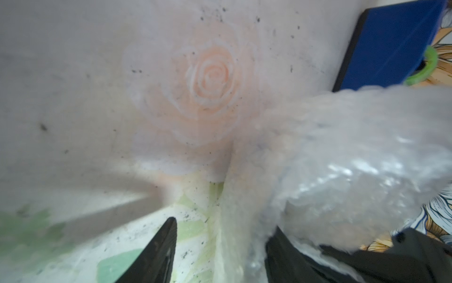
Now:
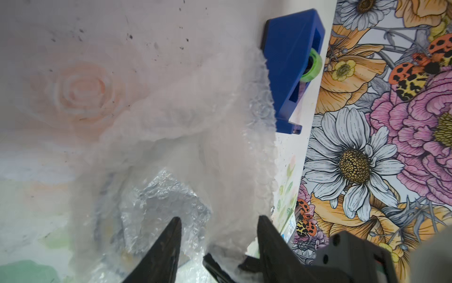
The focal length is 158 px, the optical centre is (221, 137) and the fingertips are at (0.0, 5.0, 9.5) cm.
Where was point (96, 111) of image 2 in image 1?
[217, 101]
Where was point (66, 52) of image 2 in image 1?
[208, 33]
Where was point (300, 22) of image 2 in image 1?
[425, 6]
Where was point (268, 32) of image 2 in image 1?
[364, 24]
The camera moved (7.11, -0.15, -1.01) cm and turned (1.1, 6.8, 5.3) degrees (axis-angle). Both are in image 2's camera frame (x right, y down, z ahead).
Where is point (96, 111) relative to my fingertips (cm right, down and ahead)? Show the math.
In image 1: (217, 101)
Lens distortion: small
Without the rotation = (217, 101) rotated by (-1.1, -6.8, -5.3) degrees = (195, 105)
Parallax in x = 195 - 96 = 99 px
Pixels from centre = 195 - 221 = -26 px
Depth = (focal length * move right - pixels from centre * move ahead) / parallax = (158 * 7.11 - (-26) * (-1.01)) / 99 = (1123.38 - 26.26) / 99 = 1097.12 / 99 = 11.1 cm
Right of the camera = (x - centre x) * depth / focal length = (96 - 221) * 11.1 / 158 = -8.8 cm
Down from the camera = (y - centre y) * depth / focal length = (111 - 137) * 11.1 / 158 = -1.8 cm
From the fingertips = (right, down, depth) - fingertips = (-8.8, -1.8, 11.1) - (0.0, 5.0, 9.5) = (-8.8, -6.8, 1.6) cm
Between the fingers? no
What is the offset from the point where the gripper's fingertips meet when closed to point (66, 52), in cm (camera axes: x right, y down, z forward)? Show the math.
In image 1: (208, 33)
Lens distortion: small
Without the rotation = (208, 33) rotated by (-1.1, -6.8, -5.3) degrees = (180, 38)
Parallax in x = 180 - 66 = 114 px
Pixels from centre = 180 - 221 = -41 px
Depth = (focal length * move right - pixels from centre * move ahead) / parallax = (158 * 7.11 - (-41) * (-1.01)) / 114 = (1123.38 - 41.41) / 114 = 1081.97 / 114 = 9.5 cm
Right of the camera: about -9.3 cm
Down from the camera: about -4.8 cm
From the fingertips = (right, down, depth) - fingertips = (-9.3, -4.8, 9.5) - (0.0, 5.0, 9.5) = (-9.3, -9.8, 0.0) cm
Between the fingers? no
